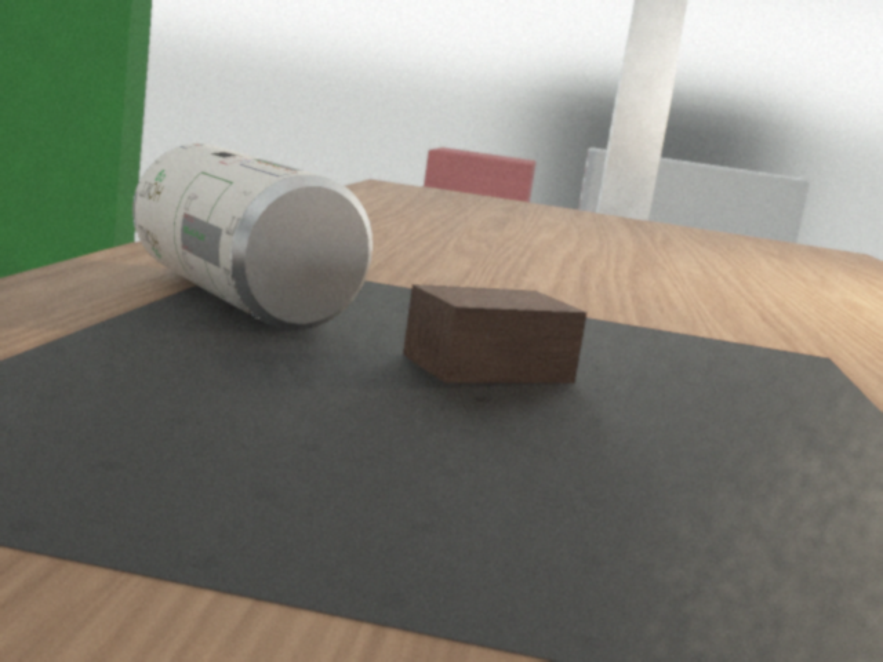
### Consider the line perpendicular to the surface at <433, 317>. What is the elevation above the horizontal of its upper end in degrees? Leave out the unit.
0

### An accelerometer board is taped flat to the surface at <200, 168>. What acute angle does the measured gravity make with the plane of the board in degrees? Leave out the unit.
50

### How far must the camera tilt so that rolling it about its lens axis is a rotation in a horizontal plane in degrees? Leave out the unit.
78

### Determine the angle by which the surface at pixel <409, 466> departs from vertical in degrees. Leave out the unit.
90

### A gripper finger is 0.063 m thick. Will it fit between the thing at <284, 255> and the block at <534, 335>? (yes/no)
No.

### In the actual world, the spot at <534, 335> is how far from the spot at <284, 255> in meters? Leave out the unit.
0.107

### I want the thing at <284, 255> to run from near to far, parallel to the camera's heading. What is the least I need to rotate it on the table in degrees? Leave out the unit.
37

